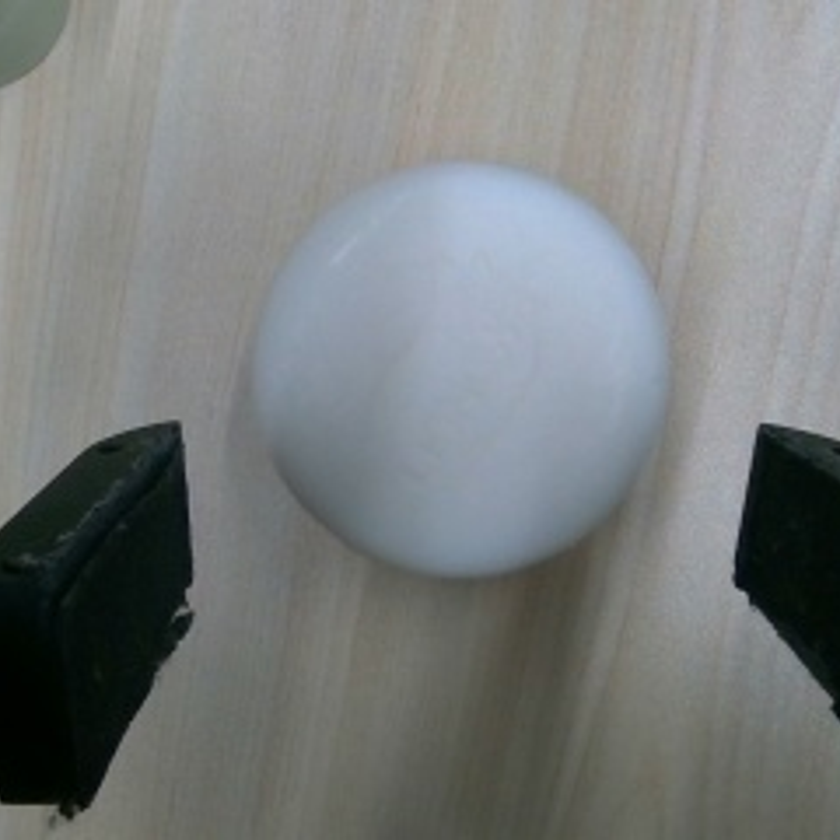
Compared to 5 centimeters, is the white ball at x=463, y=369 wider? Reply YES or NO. YES
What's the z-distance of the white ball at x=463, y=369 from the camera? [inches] 4.5 inches
